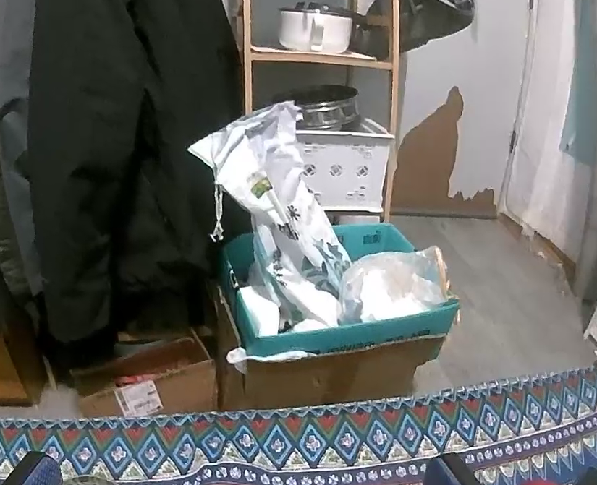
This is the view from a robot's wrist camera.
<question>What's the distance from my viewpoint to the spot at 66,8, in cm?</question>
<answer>Its depth is about 46.9 cm.</answer>
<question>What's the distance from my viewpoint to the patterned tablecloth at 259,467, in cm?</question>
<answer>Its depth is about 36.9 cm.</answer>
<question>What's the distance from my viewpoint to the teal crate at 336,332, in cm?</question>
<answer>Its depth is about 61.4 cm.</answer>
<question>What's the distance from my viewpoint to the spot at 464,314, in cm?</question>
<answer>Its depth is about 129.0 cm.</answer>
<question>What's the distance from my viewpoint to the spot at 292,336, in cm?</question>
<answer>Its depth is about 59.5 cm.</answer>
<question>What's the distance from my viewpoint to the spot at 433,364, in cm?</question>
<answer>Its depth is about 108.2 cm.</answer>
